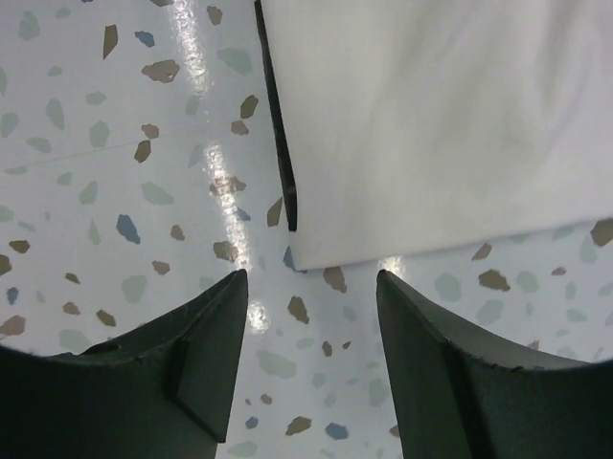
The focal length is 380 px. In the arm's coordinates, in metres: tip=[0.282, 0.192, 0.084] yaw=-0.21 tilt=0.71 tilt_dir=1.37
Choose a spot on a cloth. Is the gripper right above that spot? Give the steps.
Cloth: at (447, 121)
Going straight down, the gripper lands at: (313, 246)
Error right in the image: about 0.075 m
Error up in the image: about 0.069 m
Image right, in the arm's axes = (cos(yaw), sin(yaw)) = (cos(-0.21), sin(-0.21)) = (0.978, -0.208)
Image up, in the arm's axes = (-sin(yaw), cos(yaw)) = (0.208, 0.978)
Move = error right * image right + error up * image up = 0.075 * (0.978, -0.208) + 0.069 * (0.208, 0.978) = (0.088, 0.052) m
New position = tip + move = (0.282, 0.192) + (0.088, 0.052) = (0.370, 0.244) m
Distance to move = sqrt(0.088^2 + 0.052^2) = 0.102 m
Lined up (within 0.02 m)? 0.102 >= 0.02, so no
